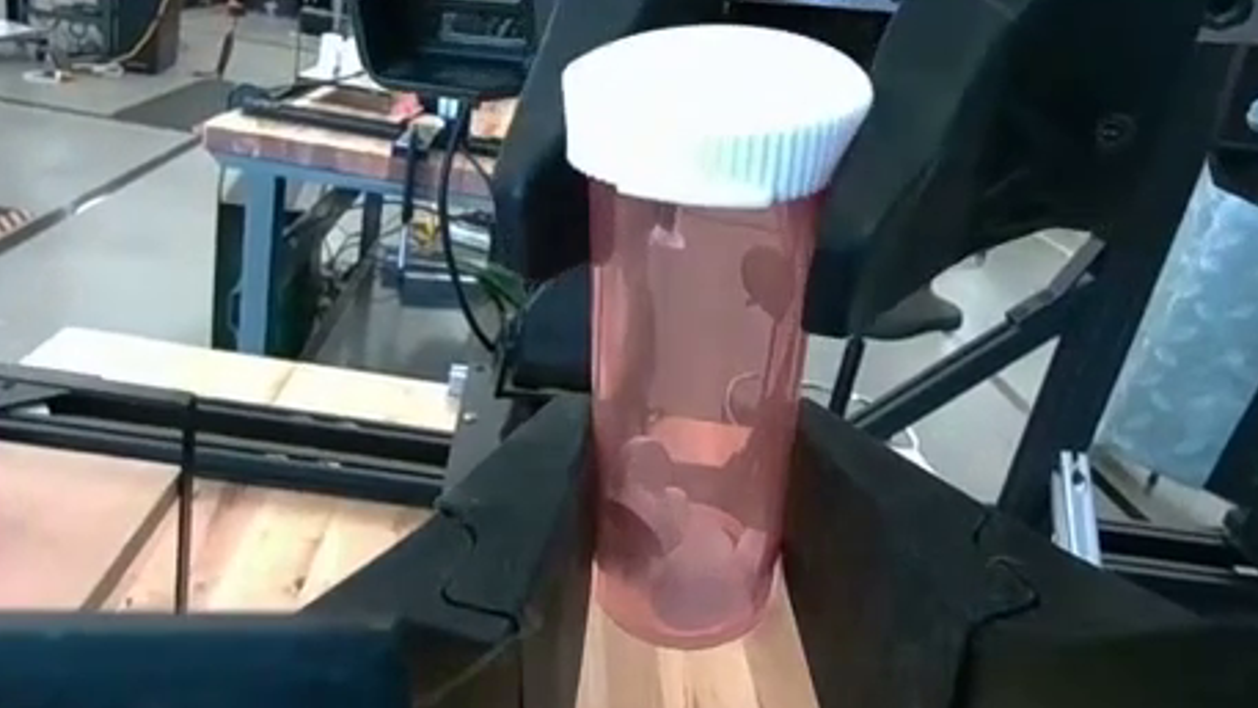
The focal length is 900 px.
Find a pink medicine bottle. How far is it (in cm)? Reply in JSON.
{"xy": [711, 111], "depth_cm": 7.6}
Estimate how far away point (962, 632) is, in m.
0.060
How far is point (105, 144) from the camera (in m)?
4.161
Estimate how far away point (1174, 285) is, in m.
2.818
